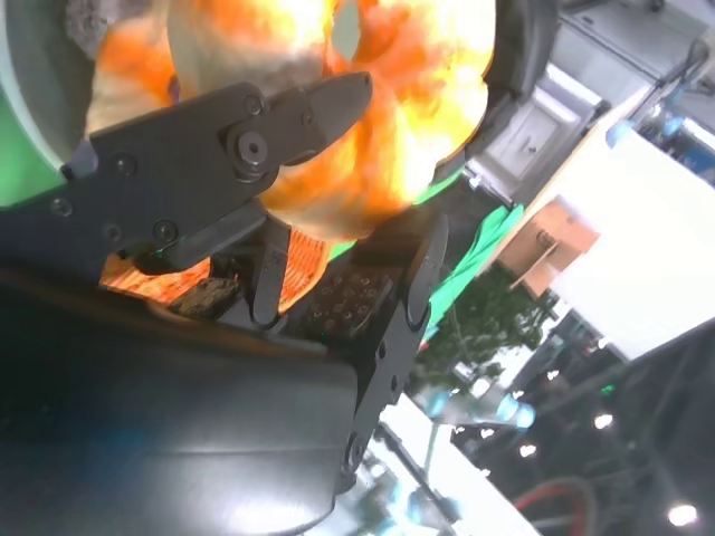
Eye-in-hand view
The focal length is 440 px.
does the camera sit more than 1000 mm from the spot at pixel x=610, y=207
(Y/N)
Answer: Y
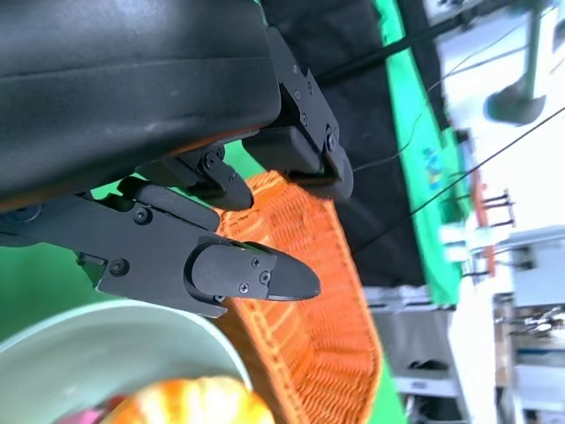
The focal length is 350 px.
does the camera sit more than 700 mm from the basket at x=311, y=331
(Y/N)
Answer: N
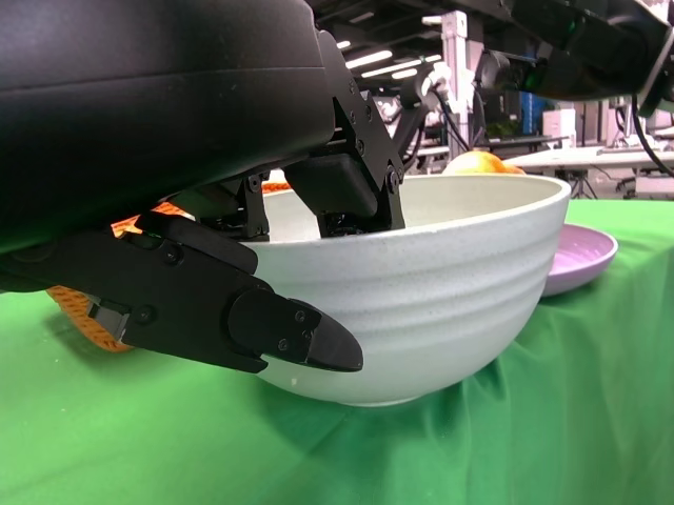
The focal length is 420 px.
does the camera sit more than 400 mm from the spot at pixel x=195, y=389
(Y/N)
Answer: N
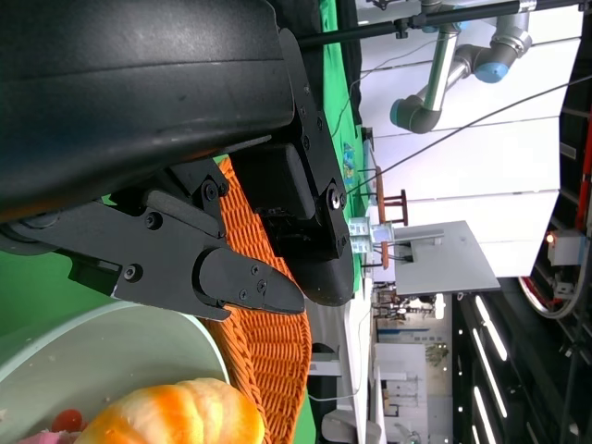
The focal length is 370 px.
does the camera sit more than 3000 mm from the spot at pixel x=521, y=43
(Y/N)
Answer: N
